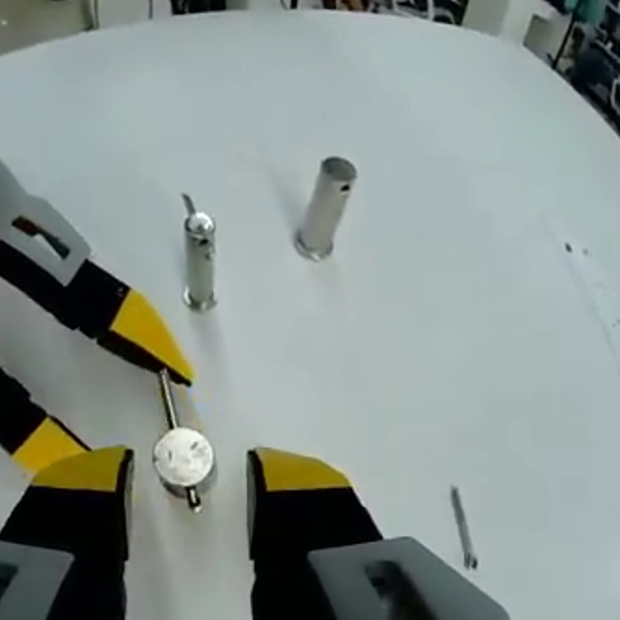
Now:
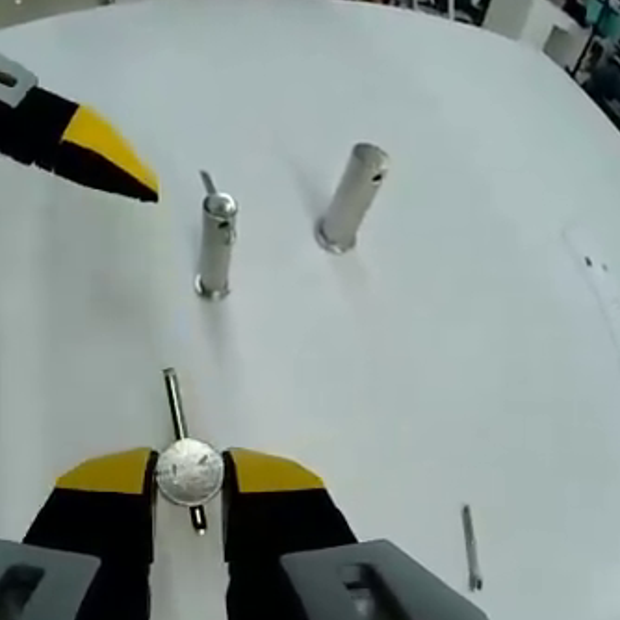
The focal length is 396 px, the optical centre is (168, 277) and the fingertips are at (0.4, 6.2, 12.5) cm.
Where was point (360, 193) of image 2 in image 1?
[332, 204]
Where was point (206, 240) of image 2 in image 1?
[190, 256]
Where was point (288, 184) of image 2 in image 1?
[267, 194]
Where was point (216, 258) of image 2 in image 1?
[200, 272]
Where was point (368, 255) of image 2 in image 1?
[345, 259]
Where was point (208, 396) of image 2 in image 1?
[201, 395]
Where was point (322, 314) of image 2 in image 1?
[302, 317]
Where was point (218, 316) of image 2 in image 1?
[206, 324]
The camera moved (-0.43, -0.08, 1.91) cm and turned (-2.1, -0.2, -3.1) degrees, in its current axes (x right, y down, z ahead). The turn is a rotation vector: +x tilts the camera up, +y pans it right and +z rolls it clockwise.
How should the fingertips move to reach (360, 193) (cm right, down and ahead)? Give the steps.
Match in image 1: (332, 204)
Lens distortion: too large to triangulate
Depth ≈ 17.2 cm
Right of the camera ≈ 9.3 cm
Down from the camera ≈ -4.1 cm
From the fingertips = (right, down, depth) − fingertips = (9.3, -4.1, 17.2) − (0.4, 6.2, 12.5) = (8.9, -10.3, 4.7) cm
If I closed now, would that point be between the fingertips? no
